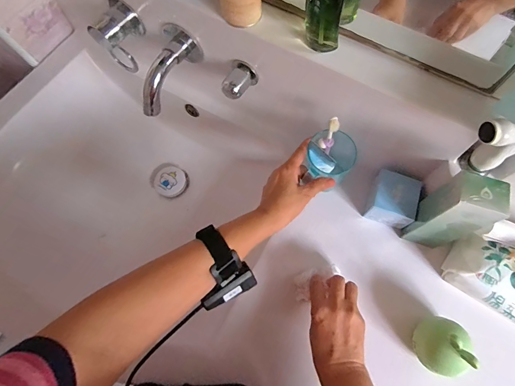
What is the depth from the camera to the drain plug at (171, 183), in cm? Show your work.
Edge pixels: (152, 181), (189, 181)
Physical size across the view ~ 7.5 cm
Size in the image = 189 - 152 = 37 px
Focal length ~ 330 px
Depth = focal length * physical size / size in the image = 330 * 7.5 / 37 = 66.9 cm
